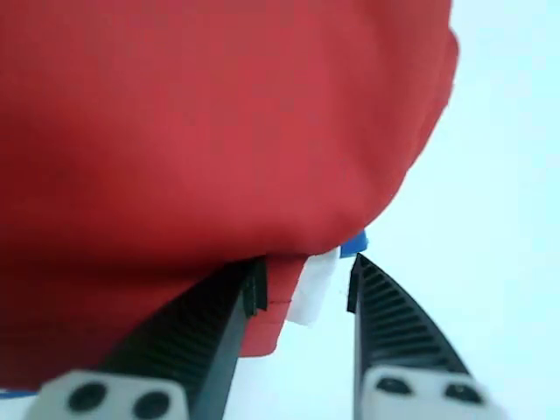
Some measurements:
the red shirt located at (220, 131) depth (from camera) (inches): 4.8
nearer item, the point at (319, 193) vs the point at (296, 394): point at (319, 193)
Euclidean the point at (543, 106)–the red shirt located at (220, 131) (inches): 6.8
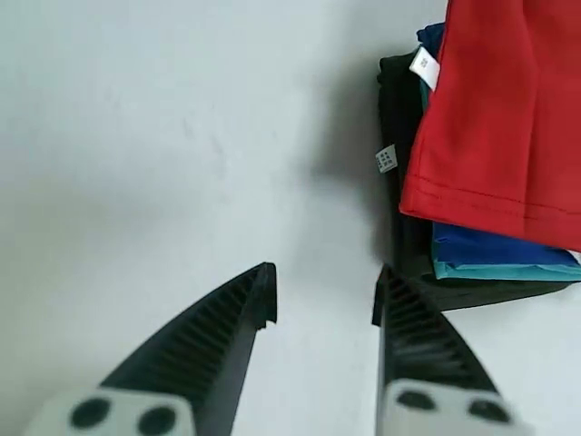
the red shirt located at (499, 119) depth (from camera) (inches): 8.2
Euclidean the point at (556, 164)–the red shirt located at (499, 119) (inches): 1.4
